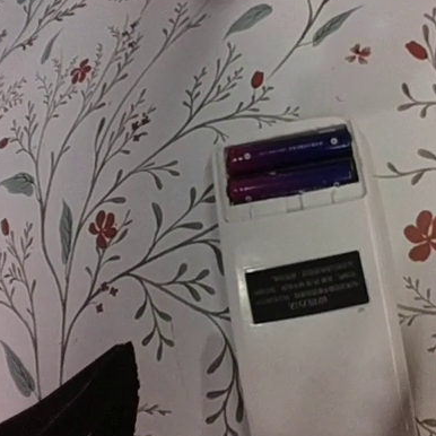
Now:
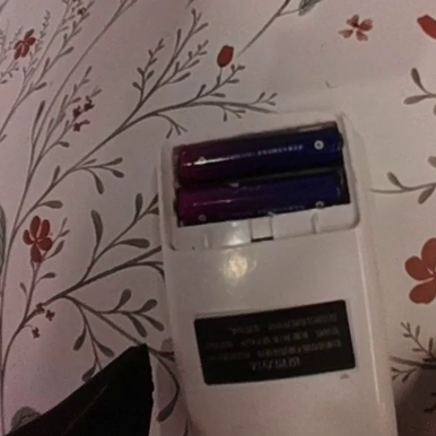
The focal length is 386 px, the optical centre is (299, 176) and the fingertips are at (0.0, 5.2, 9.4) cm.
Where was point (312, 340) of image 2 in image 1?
[336, 282]
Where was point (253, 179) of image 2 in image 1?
[286, 168]
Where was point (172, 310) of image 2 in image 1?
[227, 269]
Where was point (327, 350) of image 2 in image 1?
[347, 289]
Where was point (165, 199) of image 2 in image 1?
[220, 185]
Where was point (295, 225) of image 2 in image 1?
[319, 198]
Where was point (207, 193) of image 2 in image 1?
[251, 180]
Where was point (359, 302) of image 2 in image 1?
[369, 252]
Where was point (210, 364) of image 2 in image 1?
[258, 307]
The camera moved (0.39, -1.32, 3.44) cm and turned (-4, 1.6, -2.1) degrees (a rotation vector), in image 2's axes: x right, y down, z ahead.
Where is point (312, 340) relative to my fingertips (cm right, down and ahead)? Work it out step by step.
In image 1: (336, 282)
Lens distortion: noticeable, but triangulation still works here
With the camera's turn undone = (336, 282) rotated by (4, -1.6, 2.1) degrees = (321, 254)
Disparity in y = 254 - 340 = -86 px
Pixels from centre = 254 - 176 = 78 px
Depth = (focal length × move down - pixels from centre × move ahead) / disparity = (386 × (-1.32) - 78 × 3.44) / (-86) = (-509.52 - 268.32) / (-86) = -777.84 / (-86) = 9.0 cm
Right of the camera ≈ 0.3 cm
Down from the camera ≈ 4.1 cm
From the fingertips = (right, down, depth) - fingertips = (0.3, 4.1, 9.0) - (0.0, 5.2, 9.4) = (0.3, -1.1, -0.4) cm
Is that point where the fingertips would close? maybe
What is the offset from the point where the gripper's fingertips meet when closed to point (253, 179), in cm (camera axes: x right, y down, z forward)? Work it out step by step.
In image 1: (286, 168)
Lens distortion: small
With the camera's turn undone = (286, 168) rotated by (4, -1.6, 2.1) degrees = (276, 140)
Disparity in y = 140 - 179 = -39 px
Pixels from centre = 140 - 176 = -36 px
Depth = (focal length × move down - pixels from centre × move ahead) / disparity = (386 × (-1.32) - (-36) × 3.44) / (-39) = (-509.52 - (-123.84)) / (-39) = -385.68 / (-39) = 9.9 cm
Right of the camera = (x - centre x) × depth / focal length = (253 - 299) × 9.9 / 386 = -1.2 cm
Down from the camera = (y - centre y) × depth / focal length = (179 - 176) × 9.9 / 386 = 0.1 cm
From the fingertips = (right, down, depth) - fingertips = (-1.2, 0.1, 9.9) - (0.0, 5.2, 9.4) = (-1.2, -5.1, 0.5) cm
Is that point where the fingertips would close? no
